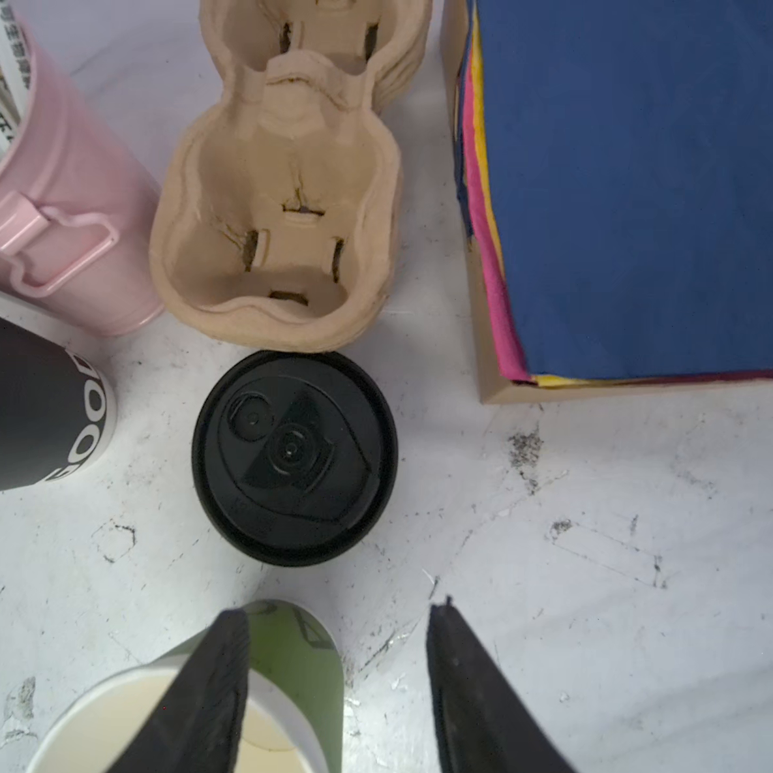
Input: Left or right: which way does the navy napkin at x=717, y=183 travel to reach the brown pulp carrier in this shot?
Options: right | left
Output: left
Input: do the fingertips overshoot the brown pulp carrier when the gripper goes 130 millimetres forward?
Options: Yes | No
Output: No
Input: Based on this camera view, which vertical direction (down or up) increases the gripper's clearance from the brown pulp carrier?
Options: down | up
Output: down
